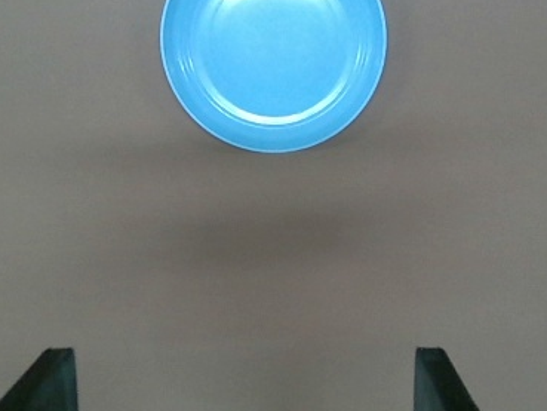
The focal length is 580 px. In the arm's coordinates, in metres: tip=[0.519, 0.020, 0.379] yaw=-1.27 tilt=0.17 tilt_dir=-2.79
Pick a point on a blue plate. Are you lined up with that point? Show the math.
Blue plate: at (273, 31)
Spot straight below the gripper: (267, 107)
Error right in the picture ≈ 0.006 m
Error up in the picture ≈ 0.068 m
Picture right, in the arm's axes = (cos(yaw), sin(yaw)) = (cos(-1.27), sin(-1.27)) = (0.296, -0.955)
Picture up, in the arm's axes = (-sin(yaw), cos(yaw)) = (0.955, 0.296)
Move = error right × picture right + error up × picture up = 0.006 × (0.296, -0.955) + 0.068 × (0.955, 0.296) = (0.067, 0.014) m
Goal = tip + move = (0.519, 0.020) + (0.067, 0.014) = (0.586, 0.034) m
Distance to move = √(0.067² + 0.014²) = 0.068 m
Lined up (within 0.02 m)? 0.068 ≥ 0.02, so no
